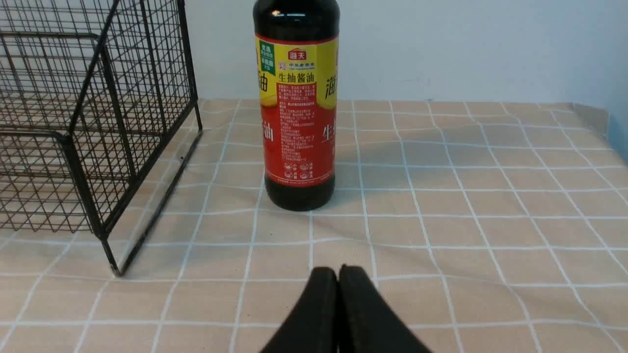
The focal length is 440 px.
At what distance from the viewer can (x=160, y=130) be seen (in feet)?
1.543

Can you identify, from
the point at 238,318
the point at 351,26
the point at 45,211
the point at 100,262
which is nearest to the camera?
the point at 238,318

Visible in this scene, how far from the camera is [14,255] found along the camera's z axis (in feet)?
1.187

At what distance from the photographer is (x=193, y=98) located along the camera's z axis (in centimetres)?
48.6

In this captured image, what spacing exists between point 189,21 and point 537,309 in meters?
0.474

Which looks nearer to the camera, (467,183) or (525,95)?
(467,183)

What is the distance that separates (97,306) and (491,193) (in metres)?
0.354

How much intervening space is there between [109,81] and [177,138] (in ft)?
0.625

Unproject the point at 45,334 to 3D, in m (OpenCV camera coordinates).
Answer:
(-0.188, 0.102, 0.302)

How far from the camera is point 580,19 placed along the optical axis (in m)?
0.545

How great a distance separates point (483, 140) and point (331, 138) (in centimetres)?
22.7

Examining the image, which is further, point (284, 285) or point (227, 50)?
point (227, 50)

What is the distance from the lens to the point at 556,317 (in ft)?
1.039

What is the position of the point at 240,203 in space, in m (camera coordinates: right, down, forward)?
(-0.078, 0.018, 0.418)

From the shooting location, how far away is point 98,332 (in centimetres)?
30.4

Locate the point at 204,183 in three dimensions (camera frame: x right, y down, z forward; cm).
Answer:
(-11.8, -0.1, 44.2)

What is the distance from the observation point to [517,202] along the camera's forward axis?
425 mm

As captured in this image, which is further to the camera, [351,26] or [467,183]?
[351,26]

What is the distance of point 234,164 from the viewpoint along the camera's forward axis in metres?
0.471

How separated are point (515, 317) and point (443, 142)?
9.63 inches

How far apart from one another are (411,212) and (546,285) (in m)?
0.123

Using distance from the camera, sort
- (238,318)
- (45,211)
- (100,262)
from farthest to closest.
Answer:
1. (45,211)
2. (100,262)
3. (238,318)

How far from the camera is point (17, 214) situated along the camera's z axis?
0.404 metres
